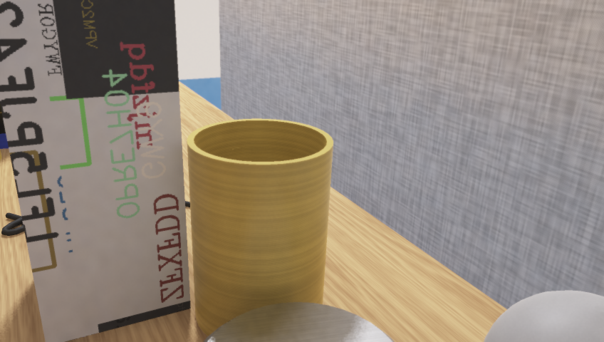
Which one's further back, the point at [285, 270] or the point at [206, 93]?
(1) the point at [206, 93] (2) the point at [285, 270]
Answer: 1
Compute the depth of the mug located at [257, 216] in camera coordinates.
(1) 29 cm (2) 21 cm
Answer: 2
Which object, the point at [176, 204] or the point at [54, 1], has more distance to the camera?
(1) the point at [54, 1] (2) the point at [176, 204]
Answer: 2
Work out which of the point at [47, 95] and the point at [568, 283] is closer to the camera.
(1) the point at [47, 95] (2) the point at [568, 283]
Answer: 1
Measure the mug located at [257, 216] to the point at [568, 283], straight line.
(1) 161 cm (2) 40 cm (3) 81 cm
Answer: 2
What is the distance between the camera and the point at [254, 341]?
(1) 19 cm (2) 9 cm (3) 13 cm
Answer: 1
